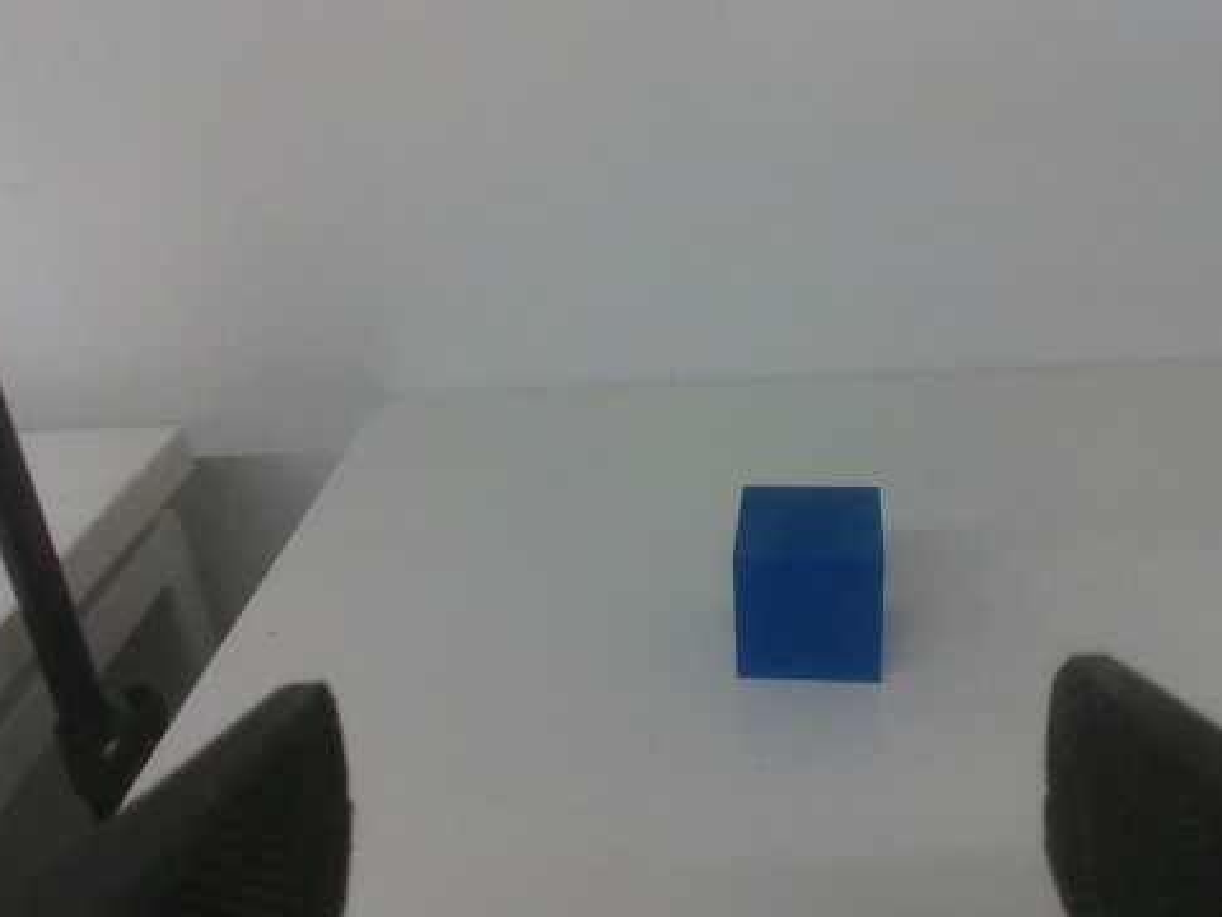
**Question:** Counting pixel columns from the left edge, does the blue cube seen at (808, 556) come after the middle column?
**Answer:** yes

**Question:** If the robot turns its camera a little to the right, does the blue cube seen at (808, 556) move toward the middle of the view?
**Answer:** yes

